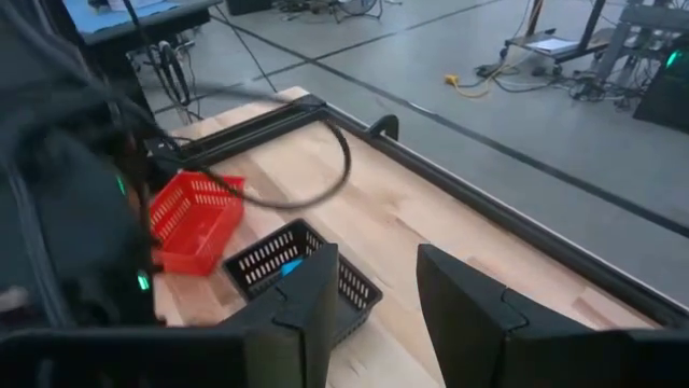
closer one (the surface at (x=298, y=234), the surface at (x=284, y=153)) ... surface at (x=298, y=234)
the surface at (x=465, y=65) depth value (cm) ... 300.5
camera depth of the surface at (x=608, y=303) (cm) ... 39.2
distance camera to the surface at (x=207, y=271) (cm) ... 45.0
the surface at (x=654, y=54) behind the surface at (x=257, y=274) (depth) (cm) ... 179.2
